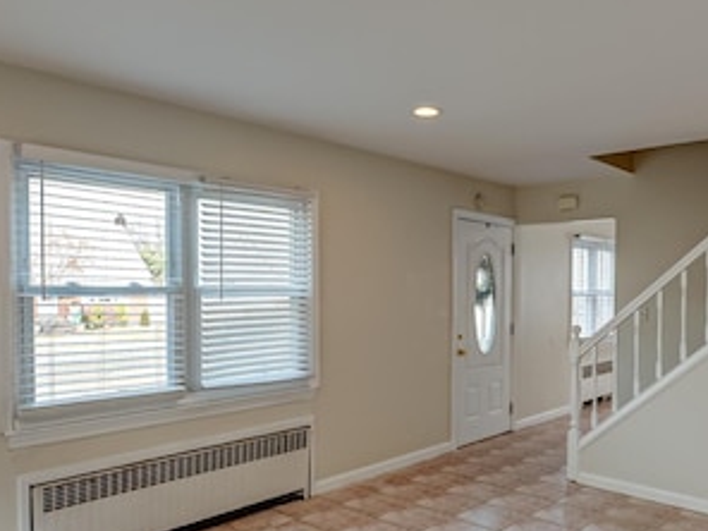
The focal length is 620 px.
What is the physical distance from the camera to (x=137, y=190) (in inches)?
139

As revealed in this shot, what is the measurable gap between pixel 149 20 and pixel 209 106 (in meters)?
1.15

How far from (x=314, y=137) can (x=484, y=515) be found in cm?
279

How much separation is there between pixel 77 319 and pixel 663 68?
3108mm

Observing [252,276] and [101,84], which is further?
[252,276]

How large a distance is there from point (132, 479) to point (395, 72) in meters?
2.57

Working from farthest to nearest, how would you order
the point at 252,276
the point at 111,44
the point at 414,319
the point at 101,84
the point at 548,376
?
1. the point at 548,376
2. the point at 414,319
3. the point at 252,276
4. the point at 101,84
5. the point at 111,44

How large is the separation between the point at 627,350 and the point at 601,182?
1520mm

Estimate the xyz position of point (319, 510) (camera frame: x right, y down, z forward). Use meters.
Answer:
(-0.21, 1.64, 4.01)

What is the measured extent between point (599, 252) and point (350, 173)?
5007 millimetres

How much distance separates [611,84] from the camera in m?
3.06

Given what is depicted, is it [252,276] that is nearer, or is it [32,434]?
[32,434]

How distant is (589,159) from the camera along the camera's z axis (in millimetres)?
4751

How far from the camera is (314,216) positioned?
4.32 metres

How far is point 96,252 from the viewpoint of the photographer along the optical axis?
3.33m

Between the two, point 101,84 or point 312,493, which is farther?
point 312,493

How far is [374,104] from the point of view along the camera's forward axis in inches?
139

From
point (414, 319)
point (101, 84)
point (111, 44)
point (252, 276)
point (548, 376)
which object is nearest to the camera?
point (111, 44)

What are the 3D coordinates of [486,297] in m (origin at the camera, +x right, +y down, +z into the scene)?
(1.31, 0.33, 5.85)

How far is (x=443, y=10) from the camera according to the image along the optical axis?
7.73 ft

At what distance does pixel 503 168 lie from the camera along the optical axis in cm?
525

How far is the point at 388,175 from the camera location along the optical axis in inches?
193

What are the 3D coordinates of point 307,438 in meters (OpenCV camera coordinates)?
(-0.30, 1.22, 4.24)
